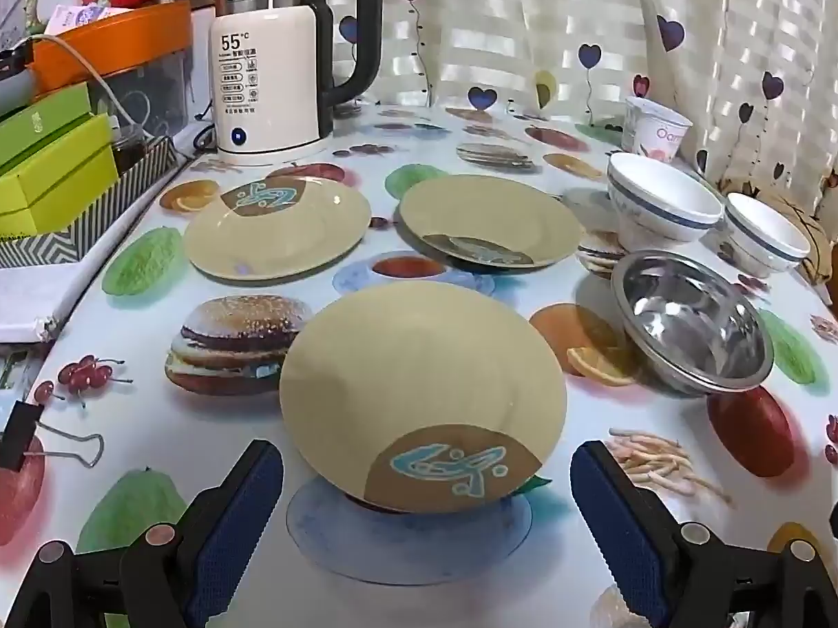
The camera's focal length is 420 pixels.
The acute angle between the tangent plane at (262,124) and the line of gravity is 2°.
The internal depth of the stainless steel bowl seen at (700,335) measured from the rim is 3.4cm.
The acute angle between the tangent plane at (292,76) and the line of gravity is 2°.
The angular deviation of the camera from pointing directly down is 47°.
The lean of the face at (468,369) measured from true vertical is 88°.
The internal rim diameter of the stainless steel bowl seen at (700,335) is 11.4cm.
